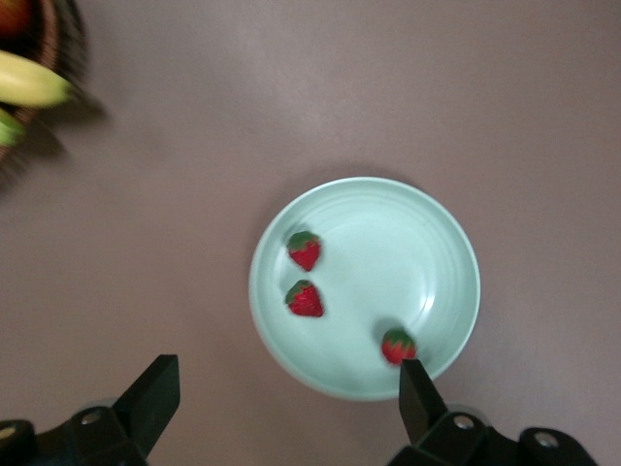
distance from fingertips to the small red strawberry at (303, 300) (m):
0.174
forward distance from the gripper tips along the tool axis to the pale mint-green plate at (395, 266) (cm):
18.4
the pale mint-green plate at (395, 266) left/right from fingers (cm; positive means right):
8.5
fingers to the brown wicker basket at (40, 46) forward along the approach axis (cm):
20.0
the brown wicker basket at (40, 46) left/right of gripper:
left
